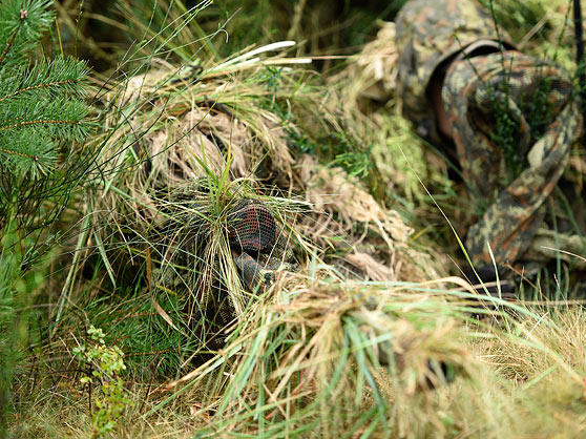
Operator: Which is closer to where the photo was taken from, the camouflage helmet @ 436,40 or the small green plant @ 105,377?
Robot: small green plant
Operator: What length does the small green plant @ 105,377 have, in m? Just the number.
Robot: 0.155
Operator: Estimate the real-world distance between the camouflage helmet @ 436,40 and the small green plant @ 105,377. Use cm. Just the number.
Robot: 105.1
